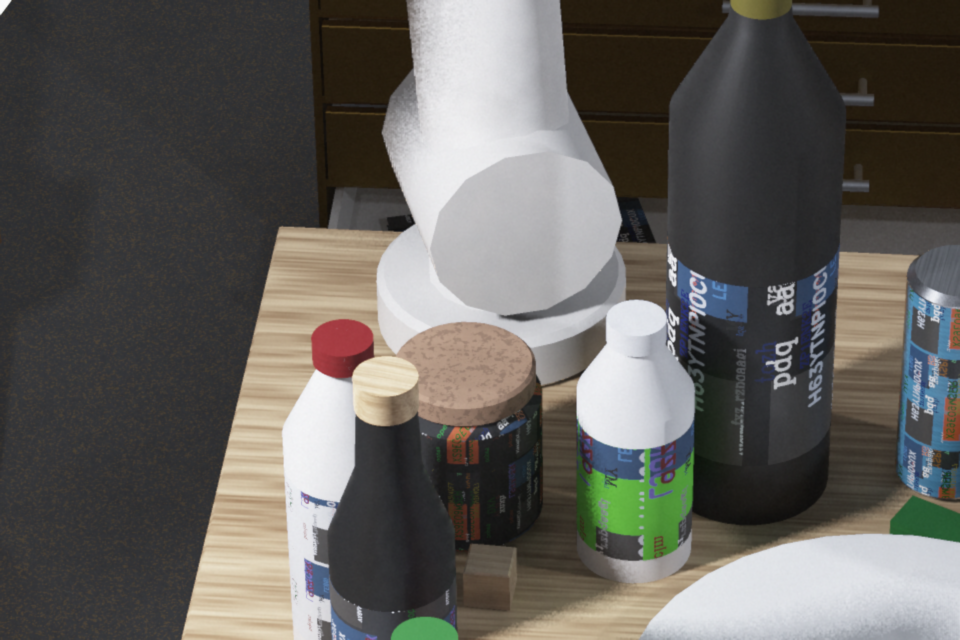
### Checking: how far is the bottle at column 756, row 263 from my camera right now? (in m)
1.98

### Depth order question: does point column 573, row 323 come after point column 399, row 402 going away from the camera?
yes

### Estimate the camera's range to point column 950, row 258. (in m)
2.04

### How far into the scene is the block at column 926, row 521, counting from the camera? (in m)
2.07

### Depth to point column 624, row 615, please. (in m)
2.03

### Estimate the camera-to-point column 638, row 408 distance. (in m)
1.99

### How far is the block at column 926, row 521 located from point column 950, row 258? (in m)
0.14

